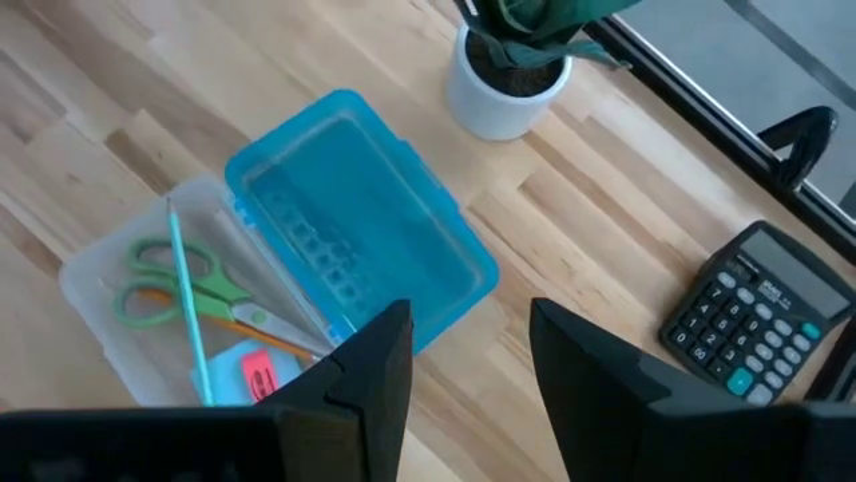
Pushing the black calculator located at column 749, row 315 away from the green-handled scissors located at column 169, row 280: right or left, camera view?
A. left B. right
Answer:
B
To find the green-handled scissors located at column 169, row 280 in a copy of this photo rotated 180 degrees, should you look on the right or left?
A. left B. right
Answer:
B
